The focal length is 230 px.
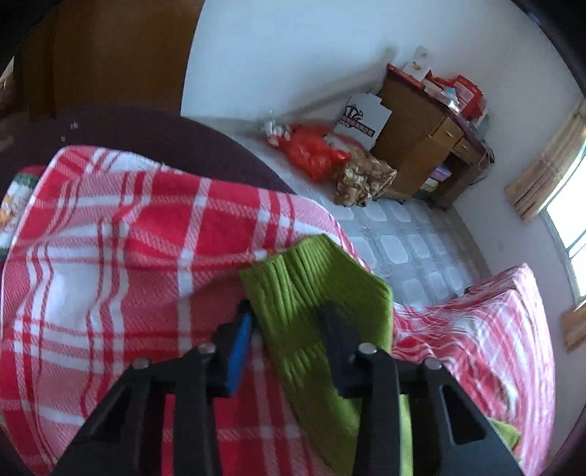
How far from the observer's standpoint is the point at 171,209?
104 millimetres

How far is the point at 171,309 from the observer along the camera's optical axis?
0.087 meters

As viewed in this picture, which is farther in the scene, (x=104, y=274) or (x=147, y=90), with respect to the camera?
(x=147, y=90)

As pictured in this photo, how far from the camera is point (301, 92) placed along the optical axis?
3.538 feet

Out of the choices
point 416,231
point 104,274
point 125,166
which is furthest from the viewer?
point 416,231

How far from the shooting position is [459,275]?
1.200 m

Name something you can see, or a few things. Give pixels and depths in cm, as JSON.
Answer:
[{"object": "red bag", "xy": [314, 154], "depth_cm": 110.4}, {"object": "ribbed green sleeve", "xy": [314, 286], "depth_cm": 10.7}, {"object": "tiled floor", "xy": [403, 234], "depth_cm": 119.5}]

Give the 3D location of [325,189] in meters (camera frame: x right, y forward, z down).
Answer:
(0.207, 1.138, -0.312)

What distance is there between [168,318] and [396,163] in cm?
136.2

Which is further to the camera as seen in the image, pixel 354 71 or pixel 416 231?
pixel 416 231

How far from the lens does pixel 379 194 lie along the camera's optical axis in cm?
120.6

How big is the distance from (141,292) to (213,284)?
1.36 inches

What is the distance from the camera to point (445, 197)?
1.476m

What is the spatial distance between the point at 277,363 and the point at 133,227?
93 millimetres

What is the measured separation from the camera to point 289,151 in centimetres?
115.2

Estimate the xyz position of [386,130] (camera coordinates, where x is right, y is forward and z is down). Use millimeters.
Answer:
(621, 1138, -727)

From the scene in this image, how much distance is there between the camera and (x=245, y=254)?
11.0 centimetres

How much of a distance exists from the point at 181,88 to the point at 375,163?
3.564ft
